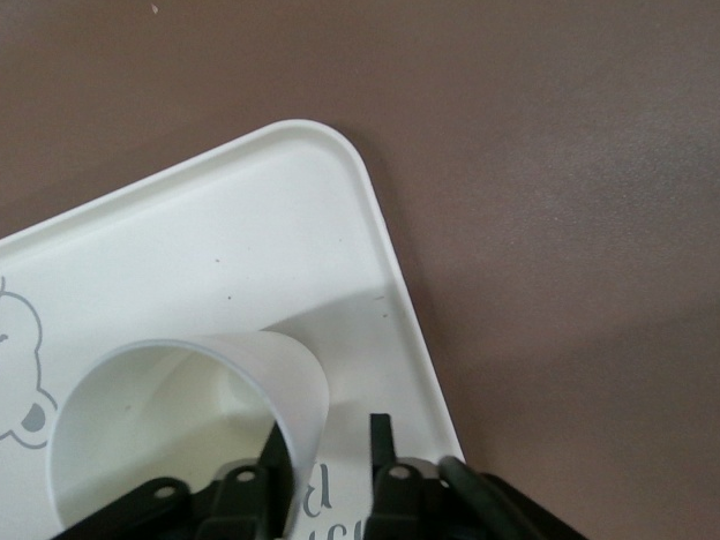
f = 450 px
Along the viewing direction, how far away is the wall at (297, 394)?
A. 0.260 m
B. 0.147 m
B.
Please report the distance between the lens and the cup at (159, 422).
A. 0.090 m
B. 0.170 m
B.
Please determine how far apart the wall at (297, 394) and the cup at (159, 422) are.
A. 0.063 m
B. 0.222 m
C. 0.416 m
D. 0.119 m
A.
